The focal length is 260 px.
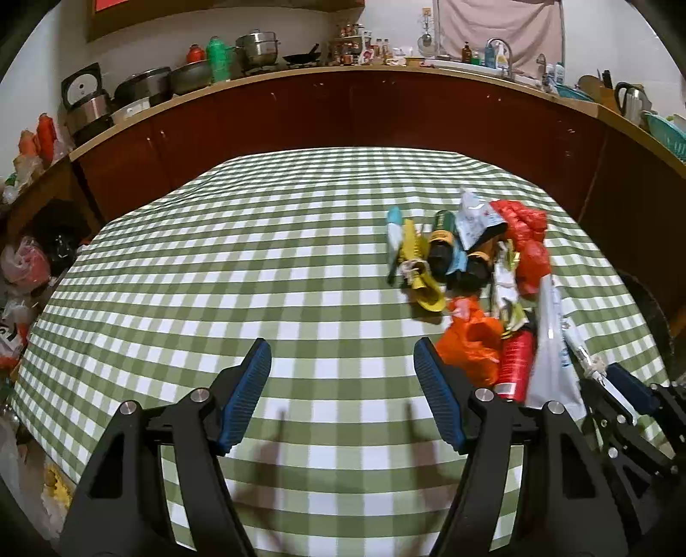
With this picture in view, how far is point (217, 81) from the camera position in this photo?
3.292 ft

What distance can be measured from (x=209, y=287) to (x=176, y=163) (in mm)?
1071

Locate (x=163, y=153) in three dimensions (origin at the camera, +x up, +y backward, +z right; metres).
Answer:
(0.535, -0.847, -0.772)

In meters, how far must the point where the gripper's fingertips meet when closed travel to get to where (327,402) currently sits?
0.041

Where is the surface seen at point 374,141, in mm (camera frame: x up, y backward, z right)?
(1037, -1814, 224)

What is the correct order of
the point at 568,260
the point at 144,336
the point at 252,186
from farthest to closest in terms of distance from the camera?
the point at 252,186
the point at 568,260
the point at 144,336

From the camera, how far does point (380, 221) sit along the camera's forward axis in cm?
26.8

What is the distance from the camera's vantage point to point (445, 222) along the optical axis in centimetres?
22.0

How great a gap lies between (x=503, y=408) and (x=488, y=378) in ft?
0.203

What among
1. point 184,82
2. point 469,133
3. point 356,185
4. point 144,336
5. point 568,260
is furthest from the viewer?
point 469,133

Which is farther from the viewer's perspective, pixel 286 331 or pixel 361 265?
pixel 361 265

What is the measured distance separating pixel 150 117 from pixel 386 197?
1095 mm

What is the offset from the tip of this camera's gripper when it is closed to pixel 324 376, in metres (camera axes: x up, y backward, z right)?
(-0.026, -0.025, -0.012)

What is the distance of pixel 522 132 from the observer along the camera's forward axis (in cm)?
115.5

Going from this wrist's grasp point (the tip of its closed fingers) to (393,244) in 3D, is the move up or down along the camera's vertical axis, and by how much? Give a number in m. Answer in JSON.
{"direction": "up", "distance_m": 0.062}

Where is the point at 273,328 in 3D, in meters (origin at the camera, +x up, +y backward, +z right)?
(-0.036, -0.182, -0.051)

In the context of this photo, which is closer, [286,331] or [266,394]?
[266,394]

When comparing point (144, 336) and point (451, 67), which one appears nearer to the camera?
point (144, 336)

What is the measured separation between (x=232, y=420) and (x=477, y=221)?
22.1cm

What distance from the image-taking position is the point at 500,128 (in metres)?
1.229

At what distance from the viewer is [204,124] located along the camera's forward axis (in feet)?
3.100

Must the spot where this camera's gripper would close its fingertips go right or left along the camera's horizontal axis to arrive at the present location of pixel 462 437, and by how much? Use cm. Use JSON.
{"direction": "right", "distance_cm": 3.4}

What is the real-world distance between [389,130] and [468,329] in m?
1.917

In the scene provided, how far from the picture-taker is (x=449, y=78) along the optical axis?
46.94 inches

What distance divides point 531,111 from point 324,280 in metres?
1.696

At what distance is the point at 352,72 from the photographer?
1491mm

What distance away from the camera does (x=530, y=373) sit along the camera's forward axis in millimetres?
123
